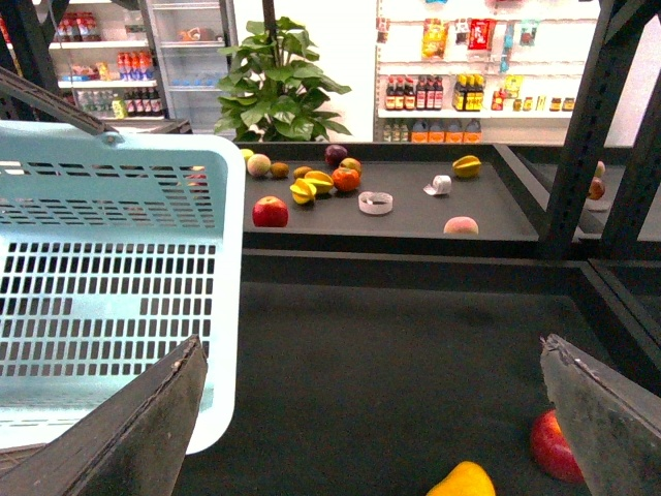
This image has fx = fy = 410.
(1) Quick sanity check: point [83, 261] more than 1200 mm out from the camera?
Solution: no
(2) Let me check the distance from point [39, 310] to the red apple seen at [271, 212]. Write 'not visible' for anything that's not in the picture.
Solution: ~583 mm
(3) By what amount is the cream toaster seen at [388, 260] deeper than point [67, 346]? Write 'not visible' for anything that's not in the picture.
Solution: not visible
